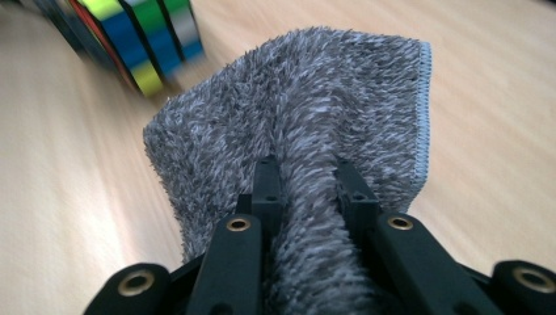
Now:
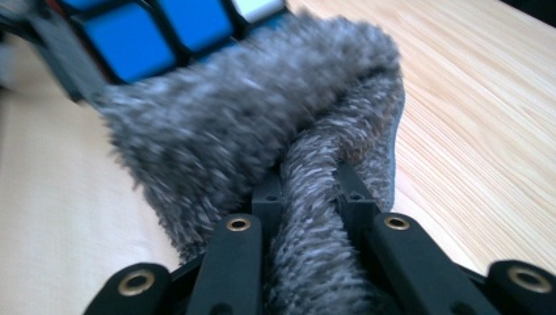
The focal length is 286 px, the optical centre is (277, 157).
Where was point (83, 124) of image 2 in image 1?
[41, 82]
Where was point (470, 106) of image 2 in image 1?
hidden
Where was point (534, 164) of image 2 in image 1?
[444, 94]
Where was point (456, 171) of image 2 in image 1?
hidden
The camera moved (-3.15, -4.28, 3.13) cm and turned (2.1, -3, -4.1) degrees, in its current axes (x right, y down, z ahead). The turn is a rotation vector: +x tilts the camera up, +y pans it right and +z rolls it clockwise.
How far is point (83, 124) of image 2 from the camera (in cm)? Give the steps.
Same point in image 1: (41, 82)
Lens distortion: small
With the camera's turn undone = (41, 82) rotated by (-2.1, 3, 4.1) degrees = (72, 81)
Shift in y = 81 - 124 = -43 px
Pixels from centre = 81 - 157 = -76 px
Depth = (focal length * move down - pixels from centre * move ahead) / shift = (286 * (-4.28) - (-76) * 3.13) / (-43) = (-1224.08 - (-237.88)) / (-43) = -986.2 / (-43) = 22.9 cm
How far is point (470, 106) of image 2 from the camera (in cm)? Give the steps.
Same point in image 1: hidden, so can't triangulate
Depth ~ 26.1 cm
